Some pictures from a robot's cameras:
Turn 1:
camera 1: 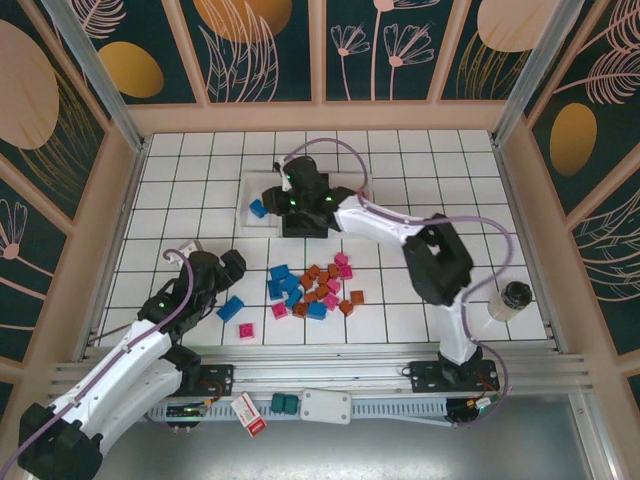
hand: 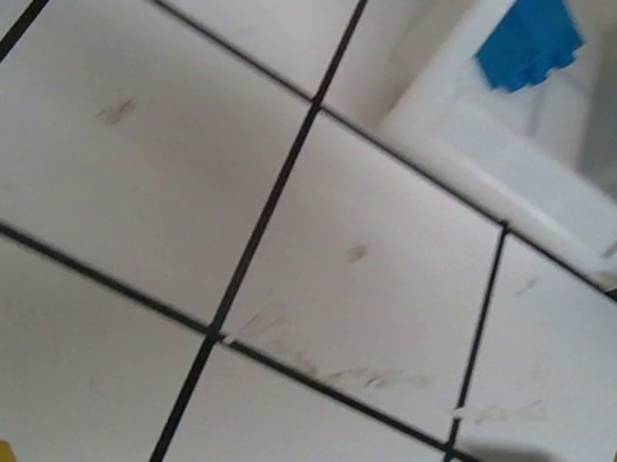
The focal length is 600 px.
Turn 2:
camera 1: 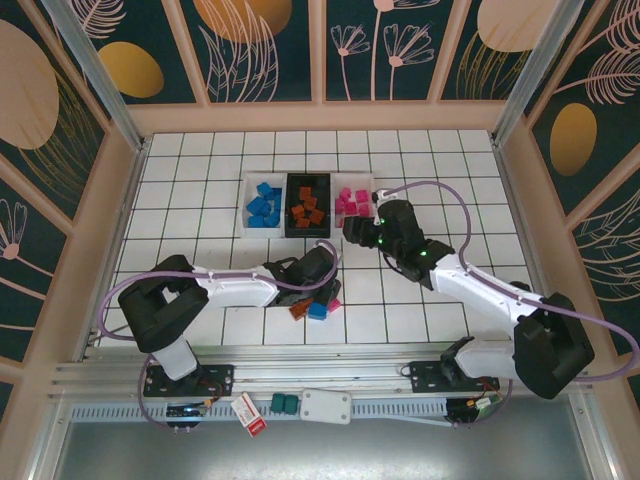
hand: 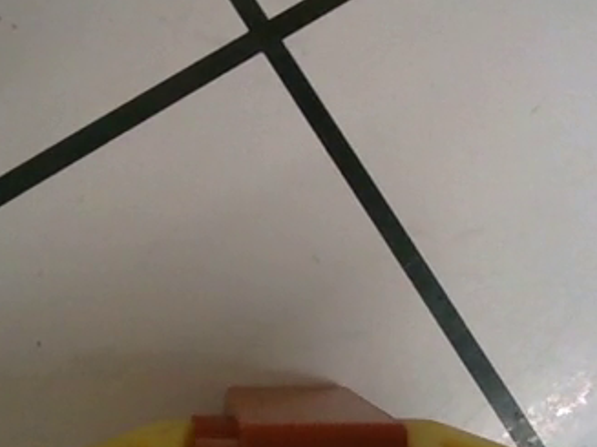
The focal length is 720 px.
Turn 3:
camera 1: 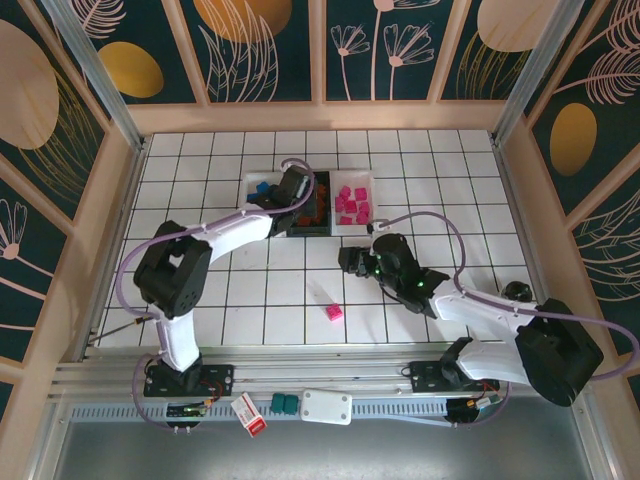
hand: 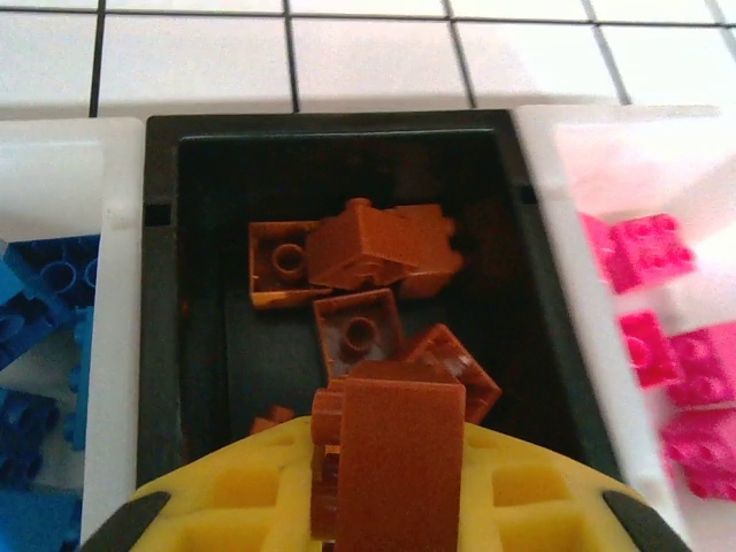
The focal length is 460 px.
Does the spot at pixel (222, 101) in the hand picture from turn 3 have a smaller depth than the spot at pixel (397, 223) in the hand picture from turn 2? no
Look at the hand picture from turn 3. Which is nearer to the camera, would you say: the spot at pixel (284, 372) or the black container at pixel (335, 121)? black container at pixel (335, 121)
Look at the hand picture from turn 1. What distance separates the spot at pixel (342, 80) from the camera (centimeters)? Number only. 24.6
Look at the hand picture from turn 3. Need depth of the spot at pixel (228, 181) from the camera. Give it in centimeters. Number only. 14.8
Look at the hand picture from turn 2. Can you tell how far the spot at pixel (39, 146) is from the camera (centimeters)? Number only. 10.9
